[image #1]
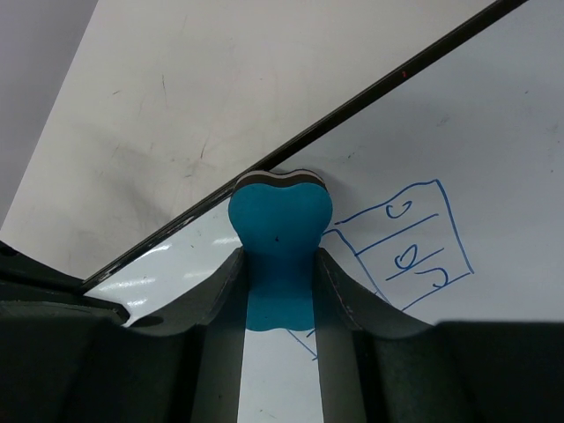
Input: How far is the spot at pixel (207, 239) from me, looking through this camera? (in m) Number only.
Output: 0.179
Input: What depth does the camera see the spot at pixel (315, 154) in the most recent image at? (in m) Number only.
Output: 0.158
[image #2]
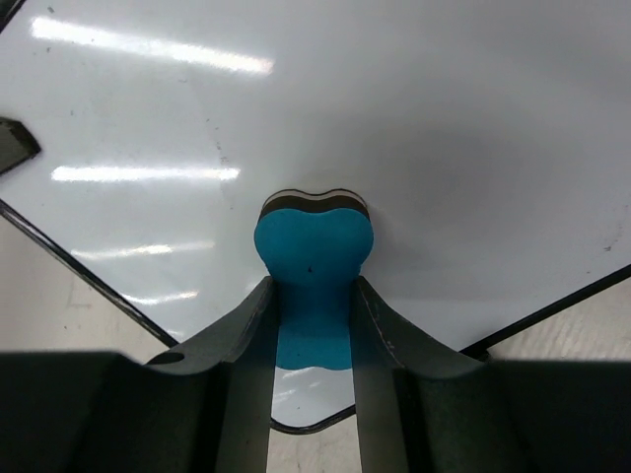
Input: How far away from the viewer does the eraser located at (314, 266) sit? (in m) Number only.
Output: 0.131
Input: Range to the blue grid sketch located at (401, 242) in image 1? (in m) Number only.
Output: 0.180
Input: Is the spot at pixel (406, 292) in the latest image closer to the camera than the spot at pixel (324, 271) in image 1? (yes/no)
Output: no
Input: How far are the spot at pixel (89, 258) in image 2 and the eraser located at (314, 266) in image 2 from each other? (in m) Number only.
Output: 0.089
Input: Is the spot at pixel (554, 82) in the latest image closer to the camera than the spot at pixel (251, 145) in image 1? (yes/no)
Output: yes
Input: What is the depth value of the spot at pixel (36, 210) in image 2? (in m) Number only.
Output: 0.139
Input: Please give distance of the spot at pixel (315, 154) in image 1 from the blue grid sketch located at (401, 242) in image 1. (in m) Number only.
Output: 0.067
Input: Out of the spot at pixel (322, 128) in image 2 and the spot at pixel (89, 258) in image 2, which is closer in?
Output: spot at pixel (322, 128) in image 2
